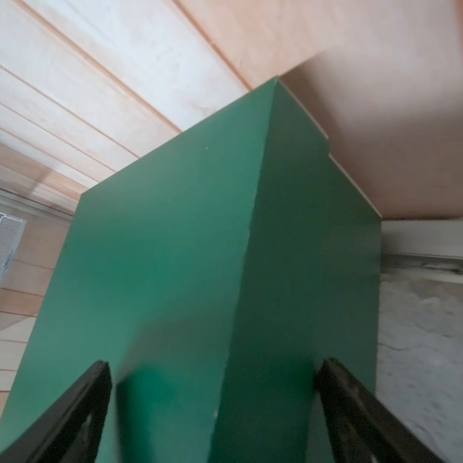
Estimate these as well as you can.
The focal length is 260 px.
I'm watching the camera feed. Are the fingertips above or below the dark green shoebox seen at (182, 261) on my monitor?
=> below
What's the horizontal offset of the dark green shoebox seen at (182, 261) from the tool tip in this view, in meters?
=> left 0.014 m
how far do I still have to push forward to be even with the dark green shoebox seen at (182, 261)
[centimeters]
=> approx. 1.9 cm
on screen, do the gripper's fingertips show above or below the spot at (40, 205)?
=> below
